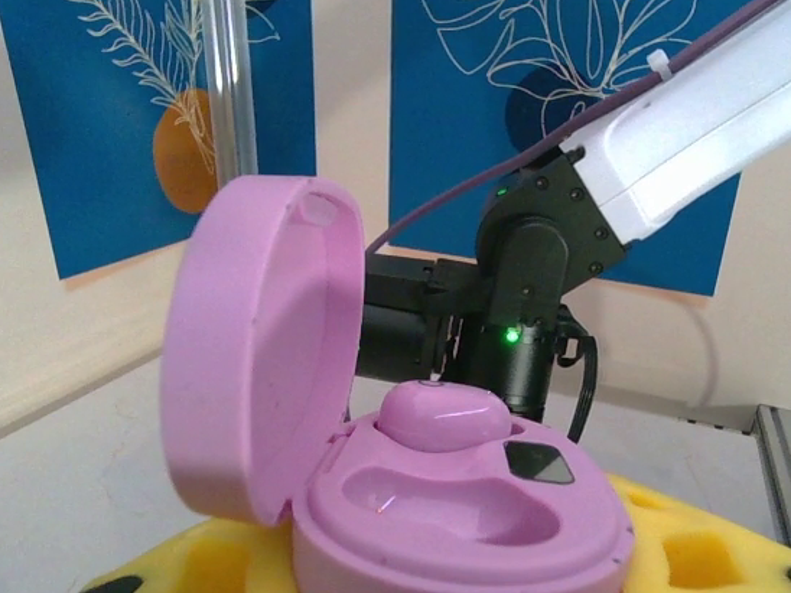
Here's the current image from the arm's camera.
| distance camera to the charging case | 2.0 inches. |
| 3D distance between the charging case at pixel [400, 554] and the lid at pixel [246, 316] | 1.0 inches. |
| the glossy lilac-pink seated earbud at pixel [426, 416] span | 0.8 inches. |
